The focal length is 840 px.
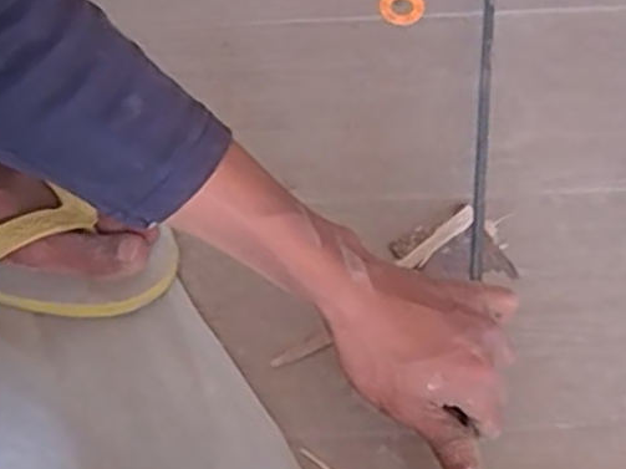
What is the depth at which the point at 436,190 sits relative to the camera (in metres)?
0.539

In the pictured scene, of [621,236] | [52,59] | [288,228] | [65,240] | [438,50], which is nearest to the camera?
[52,59]

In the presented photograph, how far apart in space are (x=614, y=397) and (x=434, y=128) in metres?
0.201

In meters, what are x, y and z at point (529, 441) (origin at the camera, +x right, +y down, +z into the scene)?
(0.121, 0.115, 0.474)

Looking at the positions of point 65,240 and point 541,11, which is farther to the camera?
point 541,11

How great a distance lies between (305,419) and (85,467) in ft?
0.399

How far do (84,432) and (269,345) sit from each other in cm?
11.4

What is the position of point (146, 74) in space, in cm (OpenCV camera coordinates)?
(-7.1, -6.8, 35.4)

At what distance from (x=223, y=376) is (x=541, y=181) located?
239mm

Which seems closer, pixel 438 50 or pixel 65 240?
pixel 65 240

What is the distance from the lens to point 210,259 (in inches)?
19.93

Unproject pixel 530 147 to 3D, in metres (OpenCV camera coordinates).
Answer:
(0.142, -0.057, 0.552)

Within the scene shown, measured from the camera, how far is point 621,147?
1.808 feet

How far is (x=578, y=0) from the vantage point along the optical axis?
0.596 metres

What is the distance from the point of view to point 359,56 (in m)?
0.591

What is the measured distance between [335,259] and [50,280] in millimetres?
187

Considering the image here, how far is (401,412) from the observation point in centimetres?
41.5

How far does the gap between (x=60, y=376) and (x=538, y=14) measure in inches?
15.74

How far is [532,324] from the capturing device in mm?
502

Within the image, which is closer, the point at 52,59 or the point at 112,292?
the point at 52,59

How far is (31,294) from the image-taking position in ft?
1.595

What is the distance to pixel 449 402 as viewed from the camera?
41.5cm

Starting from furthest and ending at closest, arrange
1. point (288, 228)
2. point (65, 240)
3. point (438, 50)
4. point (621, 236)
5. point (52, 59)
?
point (438, 50)
point (621, 236)
point (65, 240)
point (288, 228)
point (52, 59)
